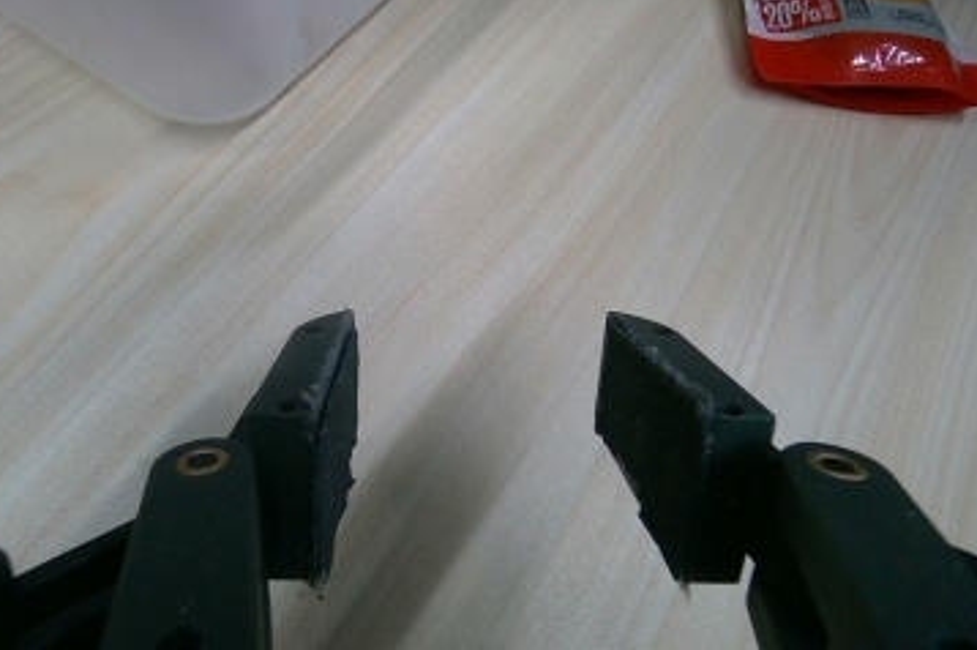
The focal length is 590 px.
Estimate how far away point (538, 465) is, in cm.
13.5
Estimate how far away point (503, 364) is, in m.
0.144
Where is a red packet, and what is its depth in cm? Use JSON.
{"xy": [869, 42], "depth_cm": 19.1}
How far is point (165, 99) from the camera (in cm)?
15.3
